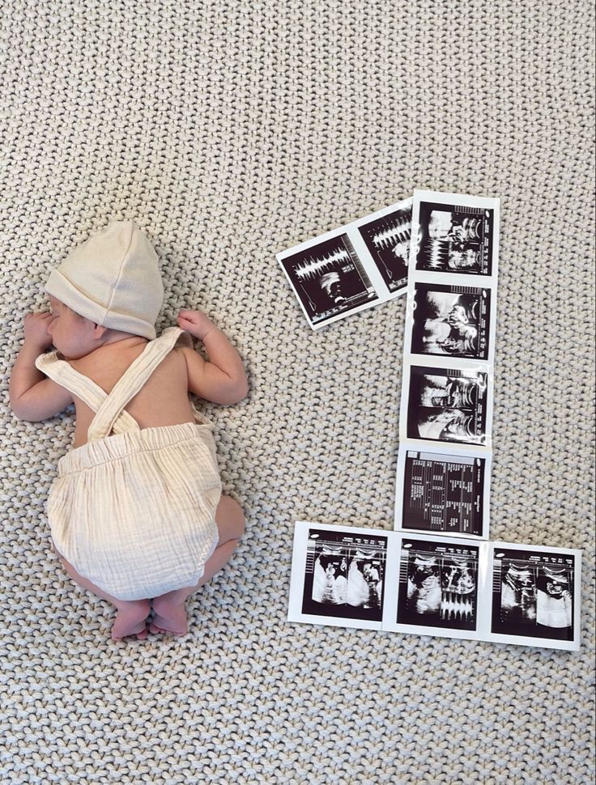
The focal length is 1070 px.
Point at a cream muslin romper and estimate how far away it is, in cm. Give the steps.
Location: (133, 487)
Edge pixels: (128, 368), (150, 596)
Apparent span = sqrt((150 - 128)^2 + (596 - 368)^2) = 229 px
Actual span ≈ 23.5 cm
Depth = focal length * actual span / apparent span = 1070 * 23.5 / 229 = 109.8 cm
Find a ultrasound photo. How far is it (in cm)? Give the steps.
Location: (329, 278)
Edge pixels: (286, 256), (369, 301)
Apparent span = sqrt((369 - 286)^2 + (301 - 256)^2) = 94 px
Actual span ≈ 10.9 cm
Depth = focal length * actual span / apparent span = 1070 * 10.9 / 94 = 124.1 cm
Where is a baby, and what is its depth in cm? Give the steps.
Location: (129, 431)
Edge pixels: (100, 234), (162, 632)
Apparent span = sqrt((162 - 100)^2 + (632 - 234)^2) = 403 px
Actual span ≈ 42.5 cm
Depth = focal length * actual span / apparent span = 1070 * 42.5 / 403 = 112.8 cm
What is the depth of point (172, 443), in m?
1.119
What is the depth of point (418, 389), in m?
1.220
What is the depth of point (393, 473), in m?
1.209
